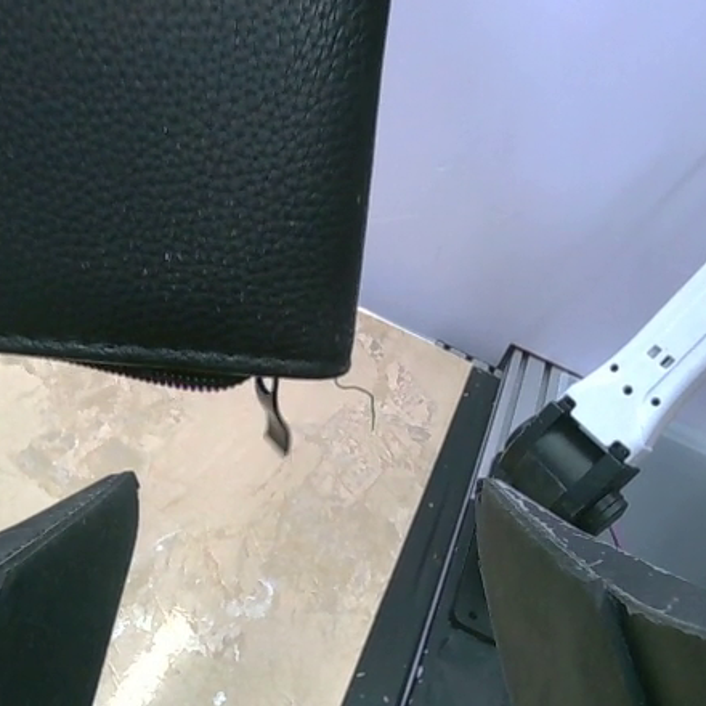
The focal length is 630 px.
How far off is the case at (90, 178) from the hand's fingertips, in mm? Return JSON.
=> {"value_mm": 81}
